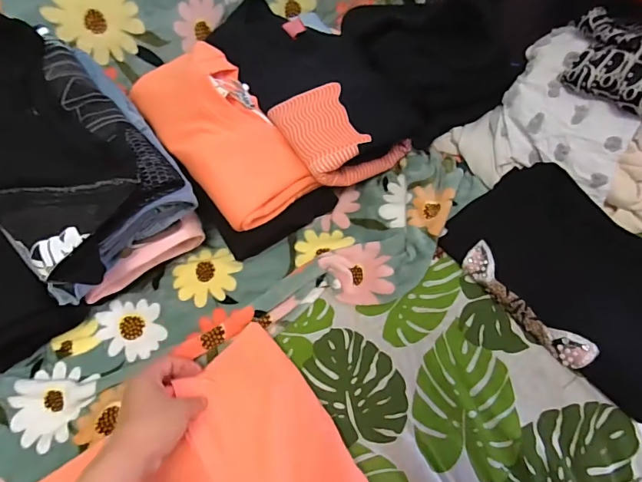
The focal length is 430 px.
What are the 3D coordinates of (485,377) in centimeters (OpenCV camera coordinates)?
(18.4, 15.2, 48.2)

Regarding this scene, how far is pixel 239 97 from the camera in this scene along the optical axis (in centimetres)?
61.4

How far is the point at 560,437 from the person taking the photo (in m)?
0.440

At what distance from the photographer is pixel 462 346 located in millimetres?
507

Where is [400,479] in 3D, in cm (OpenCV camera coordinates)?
(8.4, 25.1, 45.4)

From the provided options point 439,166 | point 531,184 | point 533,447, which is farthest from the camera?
point 439,166

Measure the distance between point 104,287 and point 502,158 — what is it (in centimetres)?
57.1

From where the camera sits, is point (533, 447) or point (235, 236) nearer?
point (533, 447)

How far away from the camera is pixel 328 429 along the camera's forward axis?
18.78 inches

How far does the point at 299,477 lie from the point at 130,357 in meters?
0.270

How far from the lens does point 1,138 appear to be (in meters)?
0.469

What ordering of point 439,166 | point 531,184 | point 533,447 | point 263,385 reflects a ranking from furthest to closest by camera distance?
point 439,166, point 531,184, point 263,385, point 533,447

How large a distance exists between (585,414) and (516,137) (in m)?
0.361

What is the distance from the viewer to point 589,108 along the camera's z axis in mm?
544

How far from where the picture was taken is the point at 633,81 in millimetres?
494

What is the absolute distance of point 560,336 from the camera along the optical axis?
0.462 m

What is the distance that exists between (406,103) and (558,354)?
1.237 ft

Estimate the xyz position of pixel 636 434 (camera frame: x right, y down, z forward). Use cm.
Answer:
(31.4, 19.3, 43.0)

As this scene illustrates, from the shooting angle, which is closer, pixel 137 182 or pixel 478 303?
pixel 137 182

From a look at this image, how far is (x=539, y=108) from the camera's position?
578mm

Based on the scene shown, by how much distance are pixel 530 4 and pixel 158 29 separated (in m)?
0.637

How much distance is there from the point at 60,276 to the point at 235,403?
0.787 feet

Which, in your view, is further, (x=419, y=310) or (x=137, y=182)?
(x=419, y=310)
